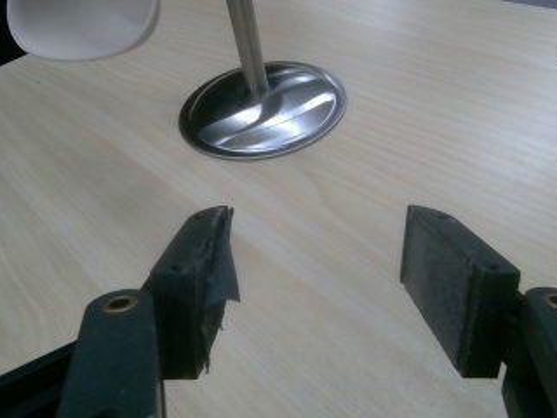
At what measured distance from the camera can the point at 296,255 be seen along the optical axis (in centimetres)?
23.1

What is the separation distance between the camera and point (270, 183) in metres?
0.273

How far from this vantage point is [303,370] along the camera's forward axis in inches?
7.37

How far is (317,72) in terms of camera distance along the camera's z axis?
1.161 ft

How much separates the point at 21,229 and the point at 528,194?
0.351m

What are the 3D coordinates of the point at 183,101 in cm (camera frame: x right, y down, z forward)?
(-9.0, -10.2, 36.0)

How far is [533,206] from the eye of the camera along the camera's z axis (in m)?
0.229

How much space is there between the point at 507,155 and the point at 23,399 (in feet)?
0.952

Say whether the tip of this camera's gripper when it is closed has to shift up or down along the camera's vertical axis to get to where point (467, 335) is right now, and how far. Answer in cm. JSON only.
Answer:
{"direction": "down", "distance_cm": 1.8}

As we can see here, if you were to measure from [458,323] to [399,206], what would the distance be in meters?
0.176

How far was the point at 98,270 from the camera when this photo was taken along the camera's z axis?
245 mm

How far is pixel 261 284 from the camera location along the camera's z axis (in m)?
0.222

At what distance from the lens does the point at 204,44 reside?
43.3 cm

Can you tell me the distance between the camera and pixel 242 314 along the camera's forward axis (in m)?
0.212

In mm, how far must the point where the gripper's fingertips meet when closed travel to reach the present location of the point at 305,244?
124

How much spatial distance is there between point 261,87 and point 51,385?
301mm

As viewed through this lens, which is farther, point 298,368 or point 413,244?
point 298,368

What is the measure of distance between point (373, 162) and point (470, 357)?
0.693ft

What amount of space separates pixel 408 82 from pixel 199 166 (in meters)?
0.196

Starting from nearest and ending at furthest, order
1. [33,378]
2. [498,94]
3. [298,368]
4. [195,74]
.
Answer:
1. [33,378]
2. [298,368]
3. [498,94]
4. [195,74]

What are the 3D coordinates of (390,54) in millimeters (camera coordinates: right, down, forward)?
(110, -150, 366)

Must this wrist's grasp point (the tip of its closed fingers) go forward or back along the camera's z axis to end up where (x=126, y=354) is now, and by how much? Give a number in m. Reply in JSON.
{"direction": "back", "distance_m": 0.057}

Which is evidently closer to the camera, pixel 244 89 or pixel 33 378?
pixel 33 378

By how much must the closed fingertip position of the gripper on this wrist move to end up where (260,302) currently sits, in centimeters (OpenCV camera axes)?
(-2.0, 4.6, 10.2)

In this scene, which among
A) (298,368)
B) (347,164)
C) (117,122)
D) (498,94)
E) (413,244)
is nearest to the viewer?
(413,244)

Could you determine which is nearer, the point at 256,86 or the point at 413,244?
the point at 413,244

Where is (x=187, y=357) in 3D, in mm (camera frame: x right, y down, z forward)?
(-17, 28, 72)
